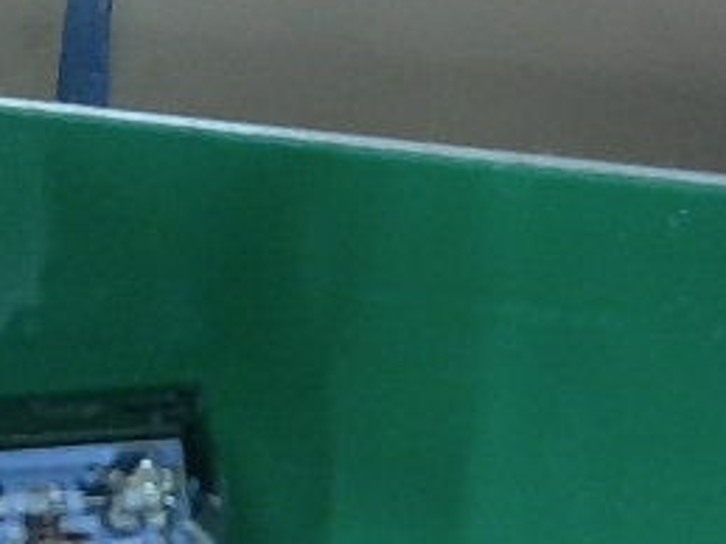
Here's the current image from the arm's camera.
Tell me how far into the scene the spot at column 332, row 536 sits, measured from the camera. Answer in inches.
6.9 inches
Tell me how far into the scene the spot at column 399, row 368 sits, measured from the camera. Answer in inches.
6.7 inches
Which would the camera see as farther away: the spot at column 688, row 357 or the spot at column 51, row 534?
the spot at column 688, row 357
How far into the scene is the spot at column 665, row 161, counting from the camera, in inches?
9.4 inches
How far does the camera sit from the spot at column 9, row 424, in inches?
6.2 inches
What's the as-the-crow-flies distance from the spot at column 688, row 357 to the spot at column 399, row 368, in inches?
1.4 inches
Please give distance of the spot at column 9, row 424 from the spot at column 248, row 287. Answer in inches.
1.4 inches
Find the depth of the spot at column 248, row 287. Answer in inches.
6.6 inches
